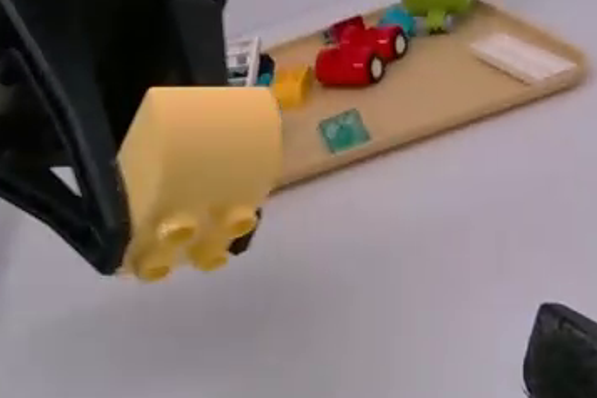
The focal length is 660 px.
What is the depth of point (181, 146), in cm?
13.7
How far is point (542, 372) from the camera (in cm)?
9.0
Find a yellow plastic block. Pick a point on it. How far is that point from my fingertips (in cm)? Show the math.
Where the fingertips would meet: at (209, 345), depth: about 9.5 cm
Yellow plastic block: at (199, 147), depth: about 13.9 cm
Ahead = object depth - fingertip depth = 13.9 - 9.5 = 4.4 cm
Right of the fingertips: about -0.2 cm
Down from the fingertips: about -2.6 cm
Total distance = sqrt(ahead^2 + right^2 + down^2) = sqrt(4.4^2 + (-0.2)^2 + (-2.6)^2) = 5.1 cm
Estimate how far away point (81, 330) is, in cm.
44.6
